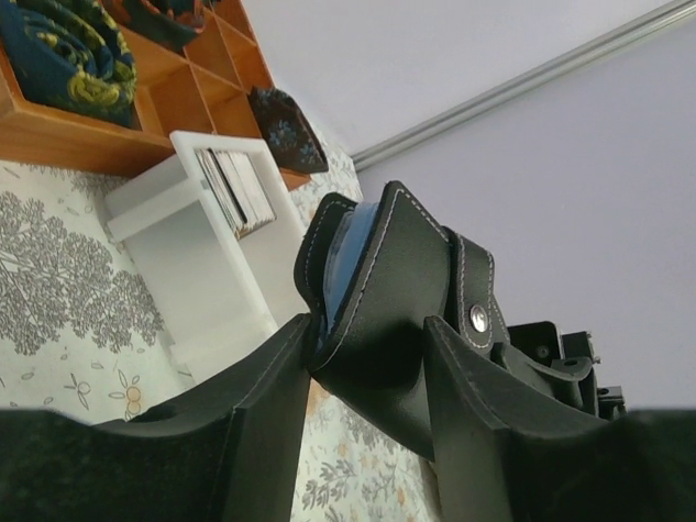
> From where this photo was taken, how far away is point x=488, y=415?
Point x=488, y=415 is at a depth of 7.2cm.
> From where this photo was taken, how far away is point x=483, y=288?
Point x=483, y=288 is at a depth of 16.9cm.
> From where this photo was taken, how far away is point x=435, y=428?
Point x=435, y=428 is at a depth of 11.5cm.
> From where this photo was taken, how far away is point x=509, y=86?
Point x=509, y=86 is at a depth of 88.8cm.
